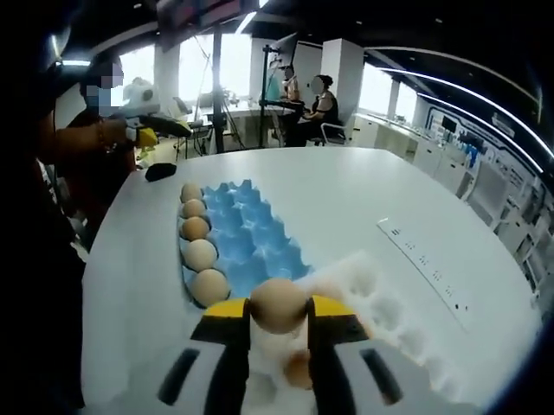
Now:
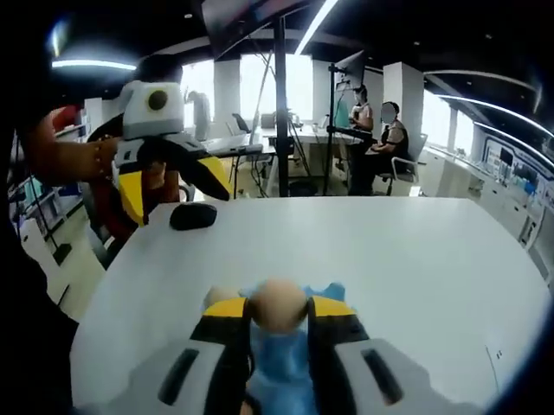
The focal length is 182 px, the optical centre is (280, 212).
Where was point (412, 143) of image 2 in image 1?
[341, 111]
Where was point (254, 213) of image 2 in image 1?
[201, 163]
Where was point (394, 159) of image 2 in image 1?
[323, 125]
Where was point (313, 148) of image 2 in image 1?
[248, 121]
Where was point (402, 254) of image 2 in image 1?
[298, 174]
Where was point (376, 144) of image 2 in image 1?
[307, 113]
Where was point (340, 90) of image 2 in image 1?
[273, 68]
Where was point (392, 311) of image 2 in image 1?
[286, 196]
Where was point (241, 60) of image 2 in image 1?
[181, 44]
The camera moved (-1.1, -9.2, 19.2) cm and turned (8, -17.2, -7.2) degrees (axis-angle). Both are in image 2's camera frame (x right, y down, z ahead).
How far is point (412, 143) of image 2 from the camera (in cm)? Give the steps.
Same point in image 1: (341, 111)
Lens distortion: too large to triangulate
Estimated depth ≈ 143.2 cm
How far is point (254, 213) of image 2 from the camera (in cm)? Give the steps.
Same point in image 1: (201, 163)
Lens distortion: too large to triangulate
Estimated depth ≈ 36.5 cm
